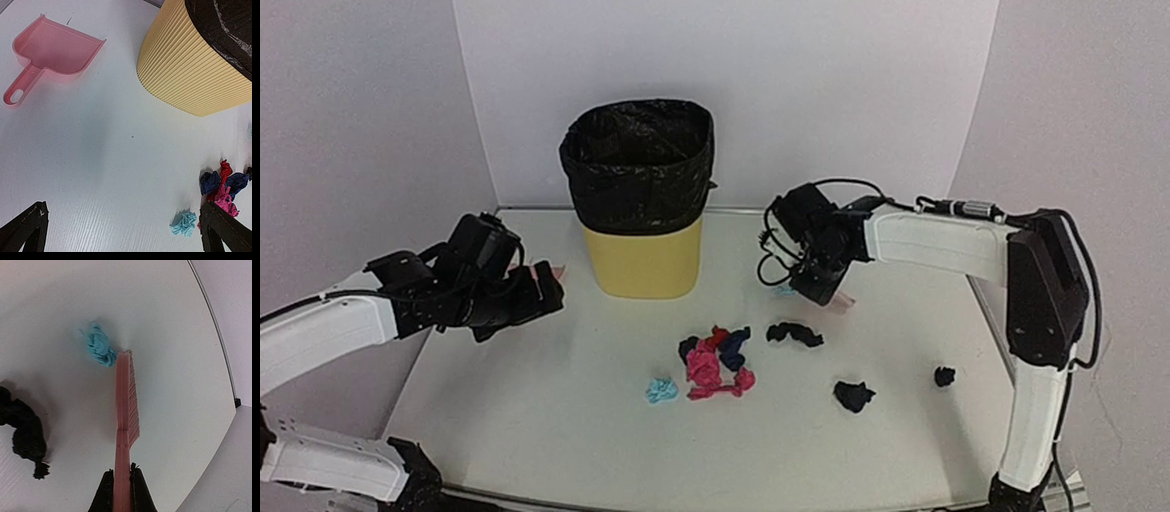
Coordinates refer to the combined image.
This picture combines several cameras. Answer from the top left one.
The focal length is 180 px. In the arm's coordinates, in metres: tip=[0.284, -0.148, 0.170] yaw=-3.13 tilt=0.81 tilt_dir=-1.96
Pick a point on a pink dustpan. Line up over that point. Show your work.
Pink dustpan: at (55, 50)
Spot straight below the gripper: (80, 189)
Error right in the picture ≈ -0.063 m
Error up in the picture ≈ 0.228 m
Picture right, in the arm's axes = (cos(yaw), sin(yaw)) = (cos(-3.13), sin(-3.13)) = (-1.000, -0.012)
Picture up, in the arm's axes = (-sin(yaw), cos(yaw)) = (0.012, -1.000)
Move = error right × picture right + error up × picture up = -0.063 × (-1.000, -0.012) + 0.228 × (0.012, -1.000) = (0.066, -0.227) m
New position = tip + move = (0.284, -0.148) + (0.066, -0.227) = (0.350, -0.375) m
Distance to move = √(0.066² + (-0.227)²) = 0.236 m
Lined up already (within 0.02 m)? 0.236 ≥ 0.02, so no
